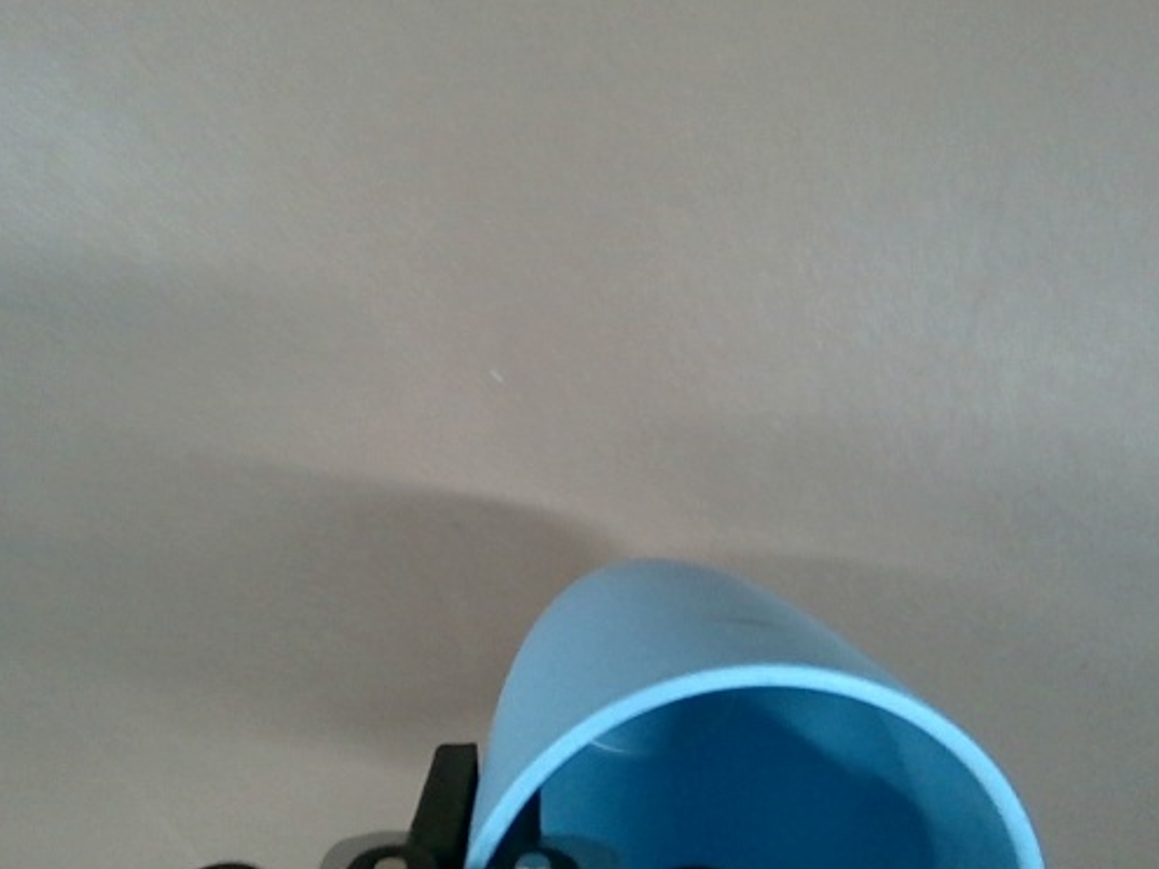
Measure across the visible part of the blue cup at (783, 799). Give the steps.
Physical span ~ 7.3 cm
Opposite edges: (475, 801), (1016, 799)
Span in pixels = sqrt((1016 - 475)**2 + (801 - 799)**2) = 541 px
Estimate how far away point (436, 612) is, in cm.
24.8
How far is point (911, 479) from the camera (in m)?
0.242
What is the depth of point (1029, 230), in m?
0.230
